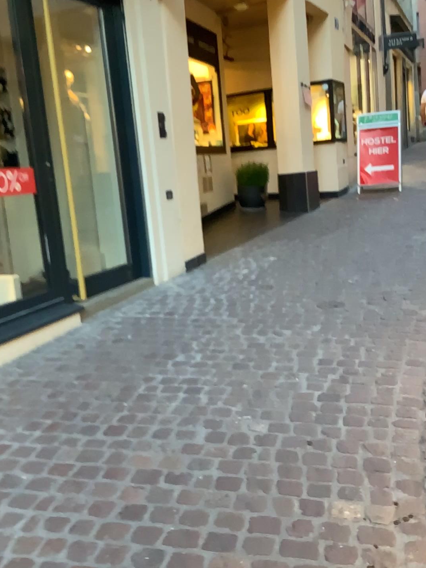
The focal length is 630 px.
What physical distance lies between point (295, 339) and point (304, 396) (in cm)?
74

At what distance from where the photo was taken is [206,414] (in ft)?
9.19

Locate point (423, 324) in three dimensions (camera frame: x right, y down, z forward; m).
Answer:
(1.22, 0.24, 3.68)

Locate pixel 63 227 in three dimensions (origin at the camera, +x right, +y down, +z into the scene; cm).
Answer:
(-98, -37, 413)

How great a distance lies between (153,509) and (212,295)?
8.27 ft

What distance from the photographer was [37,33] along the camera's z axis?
401 cm

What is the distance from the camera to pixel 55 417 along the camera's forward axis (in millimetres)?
2898

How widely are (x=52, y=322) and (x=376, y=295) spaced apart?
2152mm

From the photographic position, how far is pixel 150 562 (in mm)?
1890

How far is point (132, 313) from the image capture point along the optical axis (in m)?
4.35

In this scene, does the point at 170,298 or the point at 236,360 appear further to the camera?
the point at 170,298

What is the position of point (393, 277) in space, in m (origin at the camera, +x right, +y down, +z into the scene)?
(1.35, -0.05, 4.76)

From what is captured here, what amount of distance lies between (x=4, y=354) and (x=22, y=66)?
6.15 ft

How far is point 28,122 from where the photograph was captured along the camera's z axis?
4098 mm

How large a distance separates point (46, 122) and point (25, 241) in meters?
0.80

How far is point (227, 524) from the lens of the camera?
6.70 feet

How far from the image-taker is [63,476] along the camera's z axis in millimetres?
2383

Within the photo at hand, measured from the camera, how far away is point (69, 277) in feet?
13.9

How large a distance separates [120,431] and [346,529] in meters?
1.10
